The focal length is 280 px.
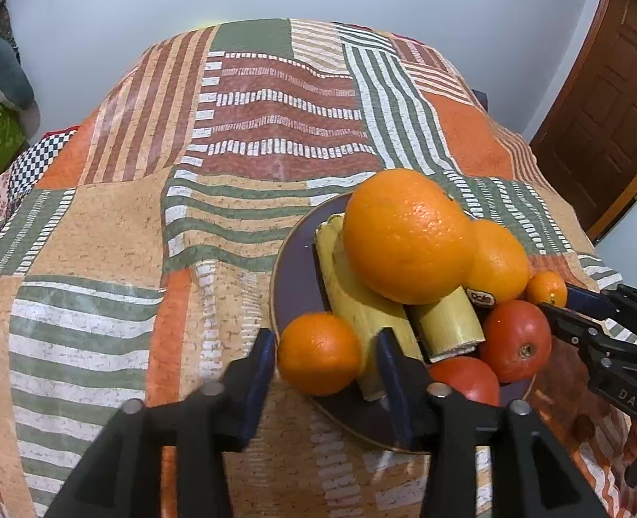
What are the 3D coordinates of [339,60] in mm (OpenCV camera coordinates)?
(28, -294, 342)

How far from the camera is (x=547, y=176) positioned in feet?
4.806

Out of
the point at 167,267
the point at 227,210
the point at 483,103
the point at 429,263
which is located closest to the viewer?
the point at 429,263

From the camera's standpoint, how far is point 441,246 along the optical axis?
10.7 cm

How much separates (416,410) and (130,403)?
0.281ft

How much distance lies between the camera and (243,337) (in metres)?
0.146

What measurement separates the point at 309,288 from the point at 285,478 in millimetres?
106

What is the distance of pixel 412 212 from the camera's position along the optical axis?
4.18 inches

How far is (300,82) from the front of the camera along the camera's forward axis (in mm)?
293

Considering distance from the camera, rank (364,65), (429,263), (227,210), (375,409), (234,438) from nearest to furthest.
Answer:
(234,438) → (429,263) → (375,409) → (227,210) → (364,65)

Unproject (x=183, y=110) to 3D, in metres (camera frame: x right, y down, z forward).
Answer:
(-0.148, -0.162, 0.252)

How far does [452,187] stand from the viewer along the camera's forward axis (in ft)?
0.827

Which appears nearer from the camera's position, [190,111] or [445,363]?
[445,363]

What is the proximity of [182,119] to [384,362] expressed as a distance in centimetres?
29.5

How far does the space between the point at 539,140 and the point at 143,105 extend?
7.495 feet

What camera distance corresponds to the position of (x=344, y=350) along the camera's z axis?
101mm

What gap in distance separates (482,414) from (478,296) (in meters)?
0.107

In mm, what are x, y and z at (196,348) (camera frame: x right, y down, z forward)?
(-71, 52, 149)

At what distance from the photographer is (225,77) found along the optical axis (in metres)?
0.263

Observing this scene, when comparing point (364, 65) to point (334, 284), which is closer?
point (334, 284)

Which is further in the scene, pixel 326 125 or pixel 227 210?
pixel 326 125

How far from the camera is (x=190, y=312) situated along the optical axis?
0.161m

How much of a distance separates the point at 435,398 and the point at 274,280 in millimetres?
112
